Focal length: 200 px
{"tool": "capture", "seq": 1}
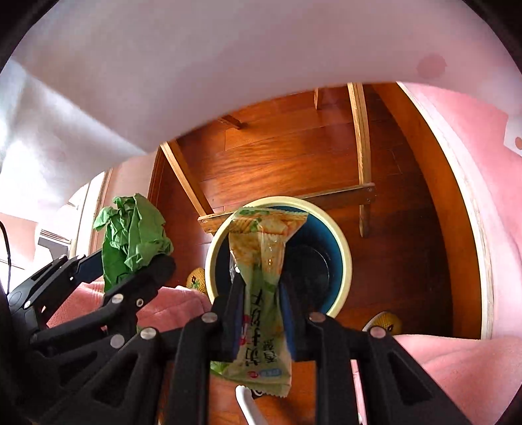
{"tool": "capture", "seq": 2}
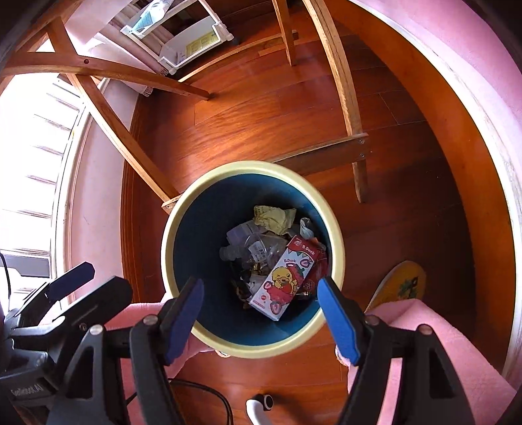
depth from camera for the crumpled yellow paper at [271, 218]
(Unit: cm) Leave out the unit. 35.5
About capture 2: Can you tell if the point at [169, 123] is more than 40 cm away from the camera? Yes.
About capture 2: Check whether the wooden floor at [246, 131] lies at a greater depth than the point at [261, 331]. Yes.
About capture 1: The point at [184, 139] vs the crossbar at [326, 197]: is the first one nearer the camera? No.
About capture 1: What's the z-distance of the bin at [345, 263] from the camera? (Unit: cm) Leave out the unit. 26.8
